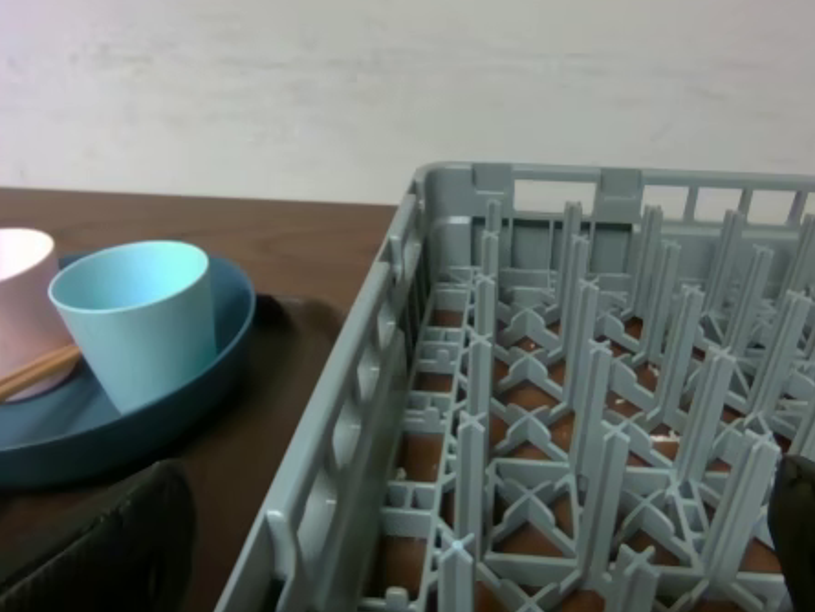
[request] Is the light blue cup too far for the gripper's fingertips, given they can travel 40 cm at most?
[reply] No.
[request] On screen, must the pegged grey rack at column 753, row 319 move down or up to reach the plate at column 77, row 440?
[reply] Down.
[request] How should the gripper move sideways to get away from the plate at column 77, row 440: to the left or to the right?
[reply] Right.
